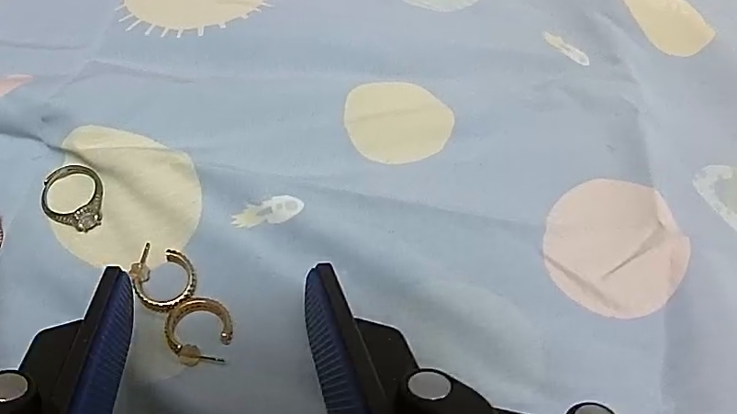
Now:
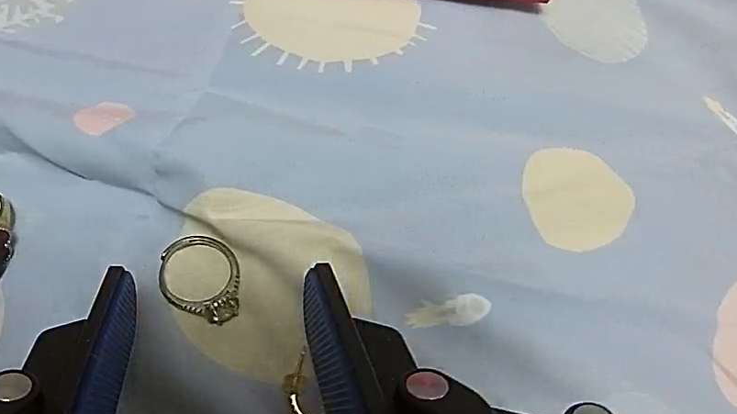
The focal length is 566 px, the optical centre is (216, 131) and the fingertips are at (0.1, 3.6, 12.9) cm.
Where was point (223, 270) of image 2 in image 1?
[89, 189]
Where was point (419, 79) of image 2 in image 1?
[263, 36]
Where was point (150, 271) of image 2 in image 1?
[35, 194]
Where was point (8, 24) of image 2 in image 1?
out of view
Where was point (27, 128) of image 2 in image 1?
out of view
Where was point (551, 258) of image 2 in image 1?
[369, 169]
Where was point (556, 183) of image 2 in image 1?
[378, 109]
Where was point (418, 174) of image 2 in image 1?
[251, 108]
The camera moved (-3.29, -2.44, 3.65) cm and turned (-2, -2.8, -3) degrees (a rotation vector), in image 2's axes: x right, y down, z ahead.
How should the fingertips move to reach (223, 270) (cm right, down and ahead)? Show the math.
Match in image 1: (89, 189)
Lens distortion: small
Corrected for the turn = (89, 189) rotated by (2, 2.8, 3) degrees = (116, 163)
Disparity in x = 116 − 223 = -107 px
Pixels from centre = 116 − 216 = -100 px
Depth = (focal length × move right − pixels from centre × move ahead) ÷ disparity = (566 × (-3.29) − (-100) × 3.65) ÷ (-107) = (-1862.14 − (-365)) ÷ (-107) = -1497.14 ÷ (-107) = 14.0 cm
Right of the camera = (x − centre x) × depth ÷ focal length = (223 − 216) × 14.0 ÷ 566 = 0.2 cm
Down from the camera = (y − centre y) × depth ÷ focal length = (270 − 131) × 14.0 ÷ 566 = 3.4 cm
From the fingertips = (right, down, depth) − fingertips = (0.2, 3.4, 14.0) − (0.1, 3.6, 12.9) = (0.1, -0.2, 1.1) cm
Is that point where the fingertips would close? maybe
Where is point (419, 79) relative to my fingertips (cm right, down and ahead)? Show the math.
Match in image 1: (263, 36)
Lens distortion: too large to triangulate
Depth ≈ 16.3 cm
Right of the camera ≈ 6.2 cm
Down from the camera ≈ -1.6 cm
From the fingertips = (right, down, depth) − fingertips = (6.2, -1.6, 16.3) − (0.1, 3.6, 12.9) = (6.1, -5.2, 3.4) cm
Is that point where the fingertips would close? no
